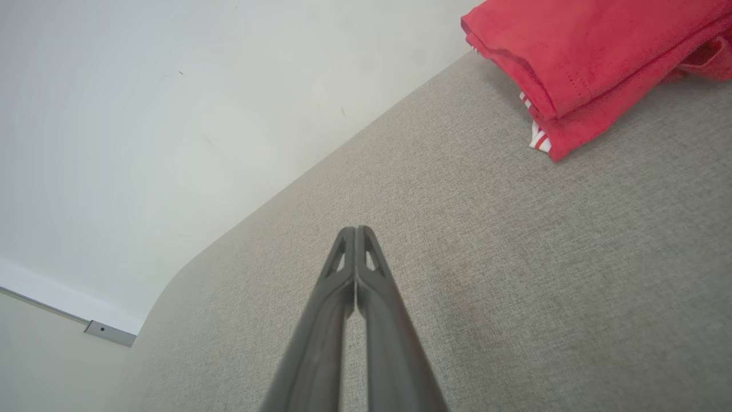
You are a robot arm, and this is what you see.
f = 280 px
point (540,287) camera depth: 0.141 meters
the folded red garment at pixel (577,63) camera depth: 0.147 meters
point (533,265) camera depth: 0.148 meters
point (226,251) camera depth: 0.454 meters
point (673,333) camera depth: 0.103 meters
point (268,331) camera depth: 0.253 meters
